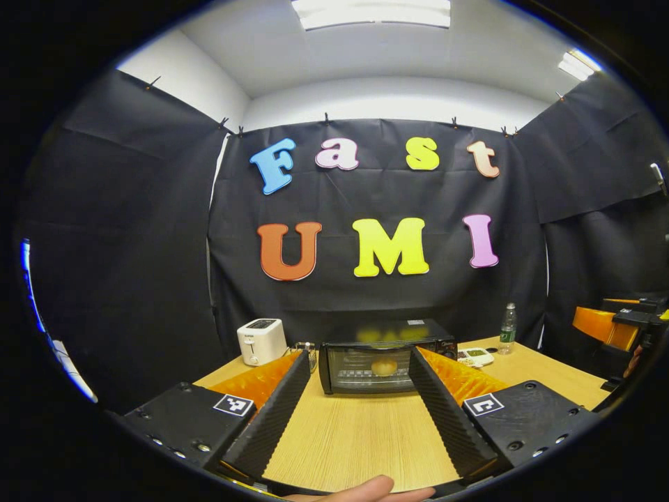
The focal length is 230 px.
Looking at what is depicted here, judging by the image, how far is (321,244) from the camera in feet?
3.163

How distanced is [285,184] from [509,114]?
5.443 feet

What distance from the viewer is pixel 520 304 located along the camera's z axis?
747 mm

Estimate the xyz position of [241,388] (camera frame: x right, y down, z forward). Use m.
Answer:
(-0.050, 0.078, 0.085)

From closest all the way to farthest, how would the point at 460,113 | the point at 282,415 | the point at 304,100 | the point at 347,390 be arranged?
1. the point at 282,415
2. the point at 347,390
3. the point at 460,113
4. the point at 304,100

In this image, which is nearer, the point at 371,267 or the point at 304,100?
the point at 371,267

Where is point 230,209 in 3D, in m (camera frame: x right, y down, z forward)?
(-0.516, -0.230, 0.994)

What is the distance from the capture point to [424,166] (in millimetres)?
990

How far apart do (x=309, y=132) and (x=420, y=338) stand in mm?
1196

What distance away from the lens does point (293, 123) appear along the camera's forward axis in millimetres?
1085

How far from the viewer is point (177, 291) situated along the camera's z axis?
29.93 inches

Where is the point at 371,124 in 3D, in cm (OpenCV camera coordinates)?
(17.8, -80.1, 104.1)

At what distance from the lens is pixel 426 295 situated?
856mm

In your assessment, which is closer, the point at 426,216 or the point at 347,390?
the point at 347,390

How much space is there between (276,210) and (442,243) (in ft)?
2.557

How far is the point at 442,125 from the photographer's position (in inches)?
39.49

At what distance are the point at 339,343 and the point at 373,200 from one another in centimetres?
74.4

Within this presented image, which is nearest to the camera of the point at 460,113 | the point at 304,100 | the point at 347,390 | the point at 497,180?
the point at 347,390

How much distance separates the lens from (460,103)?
1047 millimetres

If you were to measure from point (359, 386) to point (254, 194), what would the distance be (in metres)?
1.008

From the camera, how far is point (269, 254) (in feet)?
3.210

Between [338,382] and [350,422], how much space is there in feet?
0.425

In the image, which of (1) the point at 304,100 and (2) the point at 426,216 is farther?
(1) the point at 304,100
